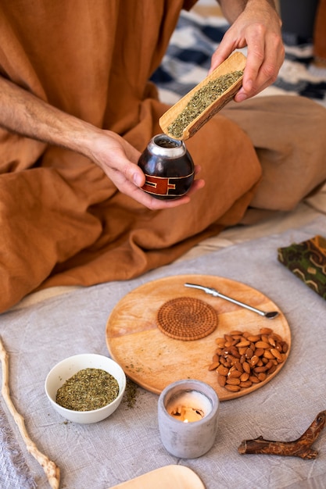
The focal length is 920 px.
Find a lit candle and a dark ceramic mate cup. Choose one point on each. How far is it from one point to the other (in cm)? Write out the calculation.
Lit candle: pixel (188, 418), depth ≈ 127.9 cm
Dark ceramic mate cup: pixel (166, 168), depth ≈ 142.5 cm
Gap across the image ≈ 36.0 cm
Depth gap = 142.5 − 127.9 = 14.6 cm
Total distance = √(gap across the image² + depth gap²) = √(36.0² + 14.6²) = 38.8 cm
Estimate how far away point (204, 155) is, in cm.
172.0
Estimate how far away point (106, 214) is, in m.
1.748
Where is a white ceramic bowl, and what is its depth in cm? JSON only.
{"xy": [71, 370], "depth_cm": 138.7}
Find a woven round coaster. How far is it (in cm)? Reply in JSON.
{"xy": [187, 319], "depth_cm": 151.2}
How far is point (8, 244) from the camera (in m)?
1.561
